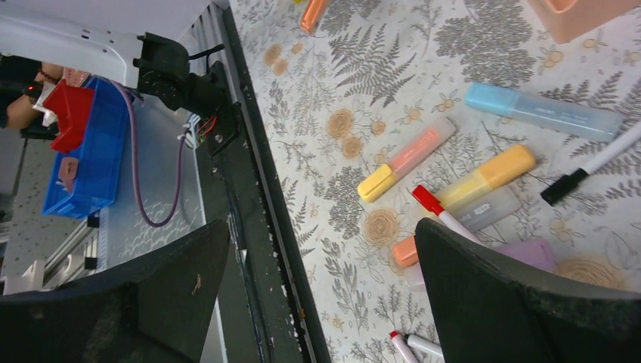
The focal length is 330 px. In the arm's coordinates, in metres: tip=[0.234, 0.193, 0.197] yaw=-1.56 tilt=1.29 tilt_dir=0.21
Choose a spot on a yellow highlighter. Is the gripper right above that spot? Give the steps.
Yellow highlighter: at (512, 162)
Going straight down, the gripper lands at: (448, 264)
Error right in the picture ≈ 0.069 m
Error up in the picture ≈ 0.076 m
Picture right, in the arm's axes = (cos(yaw), sin(yaw)) = (cos(-1.56), sin(-1.56)) = (0.011, -1.000)
Picture up, in the arm's axes = (-sin(yaw), cos(yaw)) = (1.000, 0.011)
Move = error right · picture right + error up · picture up = 0.069 · (0.011, -1.000) + 0.076 · (1.000, 0.011) = (0.077, -0.068) m
New position = tip + move = (0.234, 0.193) + (0.077, -0.068) = (0.311, 0.125) m
Distance to move = √(0.077² + (-0.068)²) = 0.103 m
Lined up (within 0.02 m)? 0.103 ≥ 0.02, so no
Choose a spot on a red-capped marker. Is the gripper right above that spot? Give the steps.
Red-capped marker: at (428, 200)
Going straight down, the gripper lands at: (448, 264)
Error right in the picture ≈ -0.002 m
Error up in the picture ≈ 0.054 m
Picture right, in the arm's axes = (cos(yaw), sin(yaw)) = (cos(-1.56), sin(-1.56)) = (0.011, -1.000)
Picture up, in the arm's axes = (-sin(yaw), cos(yaw)) = (1.000, 0.011)
Move = error right · picture right + error up · picture up = -0.002 · (0.011, -1.000) + 0.054 · (1.000, 0.011) = (0.054, 0.003) m
New position = tip + move = (0.234, 0.193) + (0.054, 0.003) = (0.288, 0.196) m
Distance to move = √(0.054² + 0.003²) = 0.054 m
Lined up (within 0.02 m)? 0.054 ≥ 0.02, so no
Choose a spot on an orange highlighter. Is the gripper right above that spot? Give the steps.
Orange highlighter: at (413, 154)
Going straight down, the gripper lands at: (448, 264)
Error right in the picture ≈ -0.017 m
Error up in the picture ≈ 0.109 m
Picture right, in the arm's axes = (cos(yaw), sin(yaw)) = (cos(-1.56), sin(-1.56)) = (0.011, -1.000)
Picture up, in the arm's axes = (-sin(yaw), cos(yaw)) = (1.000, 0.011)
Move = error right · picture right + error up · picture up = -0.017 · (0.011, -1.000) + 0.109 · (1.000, 0.011) = (0.109, 0.018) m
New position = tip + move = (0.234, 0.193) + (0.109, 0.018) = (0.343, 0.211) m
Distance to move = √(0.109² + 0.018²) = 0.110 m
Lined up (within 0.02 m)? 0.110 ≥ 0.02, so no
